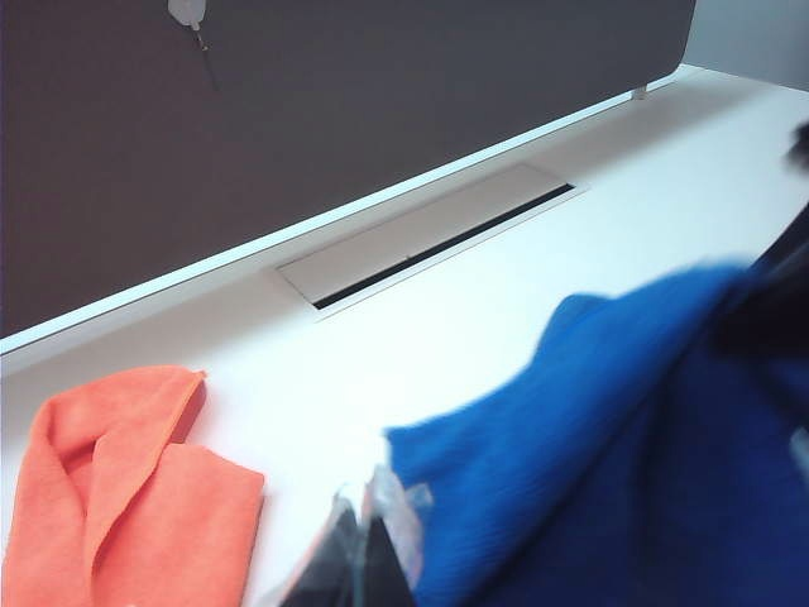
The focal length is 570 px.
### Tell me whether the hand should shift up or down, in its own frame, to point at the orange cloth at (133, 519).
You'd move down.

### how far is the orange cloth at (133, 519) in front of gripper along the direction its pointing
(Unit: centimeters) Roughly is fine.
19 centimeters.

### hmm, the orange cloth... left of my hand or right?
Looks like left.

